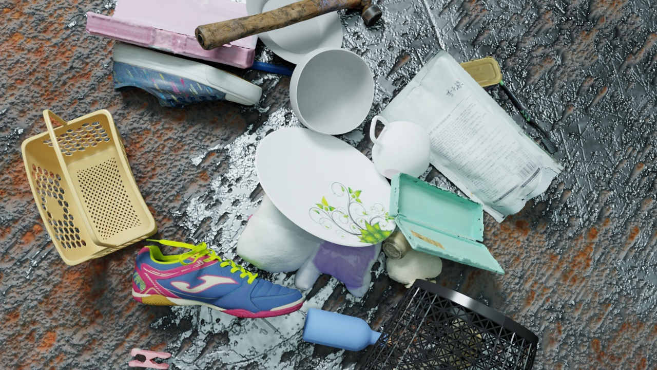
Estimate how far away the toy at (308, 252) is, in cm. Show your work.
Edge pixels: (245, 227), (371, 280)
Real size: about 20.2 cm
Size in pixels = sqrt((371 - 245)^2 + (280 - 227)^2) = 137 px
Focal length: about 470 px
Depth = focal length * real size / size in pixels = 470 * 20.2 / 137 = 69.3 cm
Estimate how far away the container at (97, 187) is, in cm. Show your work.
Edge pixels: (44, 109), (104, 256)
Real size: about 21.2 cm
Size in pixels = sqrt((104 - 44)^2 + (256 - 109)^2) = 159 px
Depth = focal length * real size / size in pixels = 470 * 21.2 / 159 = 62.7 cm
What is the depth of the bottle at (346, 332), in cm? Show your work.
Edge pixels: (304, 324), (378, 339)
Real size: about 11.1 cm
Size in pixels = sqrt((378 - 304)^2 + (339 - 324)^2) = 76 px
Depth = focal length * real size / size in pixels = 470 * 11.1 / 76 = 68.6 cm
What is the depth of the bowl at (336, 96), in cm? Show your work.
Edge pixels: (331, 48), (331, 135)
Real size: about 13.5 cm
Size in pixels = 135 - 48 = 87 px
Depth = focal length * real size / size in pixels = 470 * 13.5 / 87 = 72.9 cm
